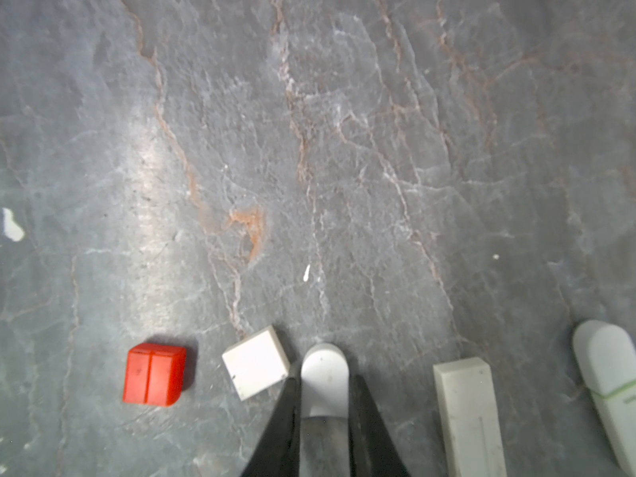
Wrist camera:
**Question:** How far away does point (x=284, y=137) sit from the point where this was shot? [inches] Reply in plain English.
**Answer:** From where the picture was taken, point (x=284, y=137) is about 3.9 inches away.

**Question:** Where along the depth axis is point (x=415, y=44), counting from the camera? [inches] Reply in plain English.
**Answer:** In this image, the depth of point (x=415, y=44) is roughly 3.9 inches.

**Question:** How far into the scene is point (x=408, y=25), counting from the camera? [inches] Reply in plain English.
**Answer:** Point (x=408, y=25) lies at roughly 3.9 inches from the camera.

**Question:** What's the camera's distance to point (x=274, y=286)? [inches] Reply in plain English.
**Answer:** The estimated depth of point (x=274, y=286) from the camera is 3.9 inches.

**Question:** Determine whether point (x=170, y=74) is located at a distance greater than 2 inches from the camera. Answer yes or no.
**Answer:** yes

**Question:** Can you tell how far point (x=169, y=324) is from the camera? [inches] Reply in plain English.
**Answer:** The distance between the lens and point (x=169, y=324) is 3.8 inches.

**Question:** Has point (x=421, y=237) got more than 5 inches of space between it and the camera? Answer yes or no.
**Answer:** no

